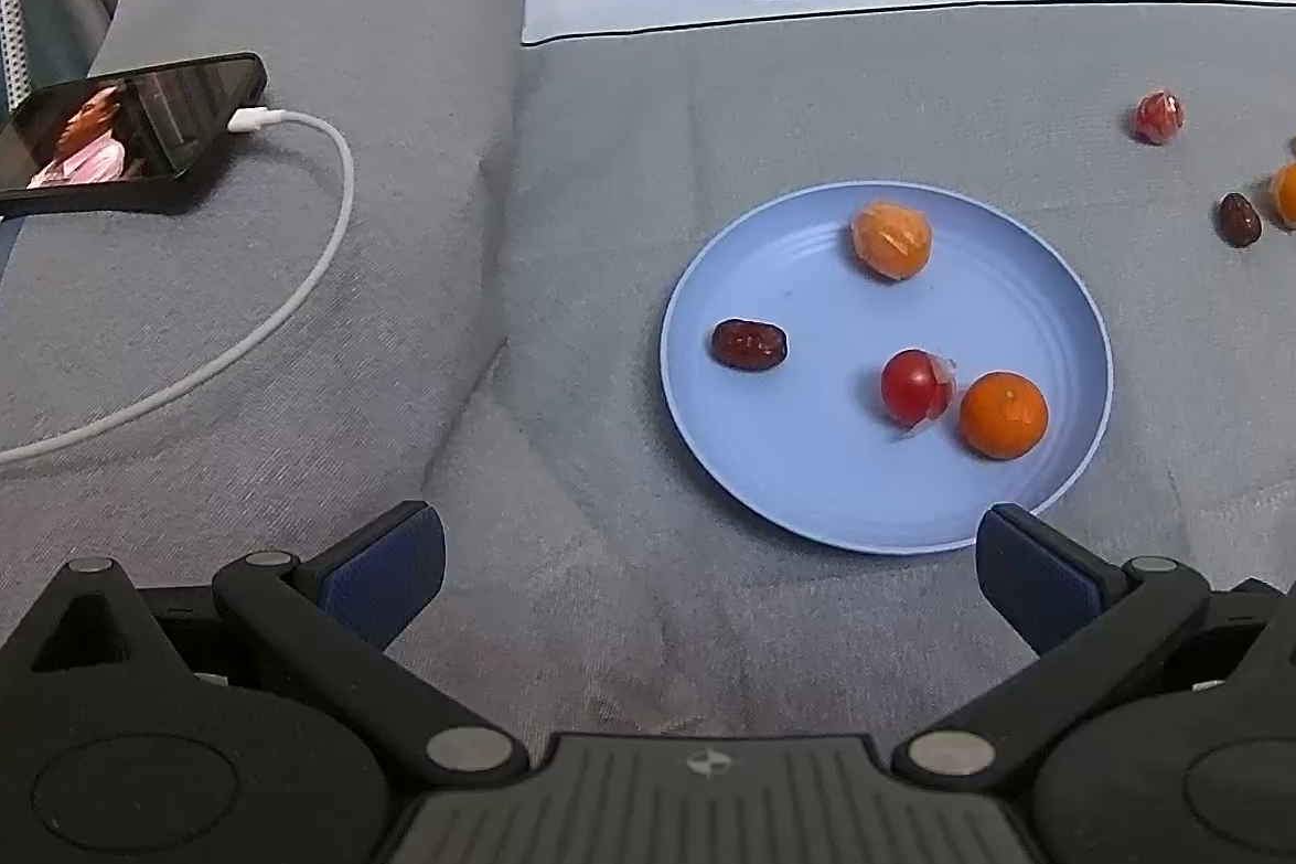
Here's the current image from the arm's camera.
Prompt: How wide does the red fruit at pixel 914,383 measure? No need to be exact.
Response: approx. 3 cm

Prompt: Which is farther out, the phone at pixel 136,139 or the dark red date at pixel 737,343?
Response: the dark red date

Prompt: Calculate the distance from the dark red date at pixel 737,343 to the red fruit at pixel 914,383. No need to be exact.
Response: approx. 8 cm

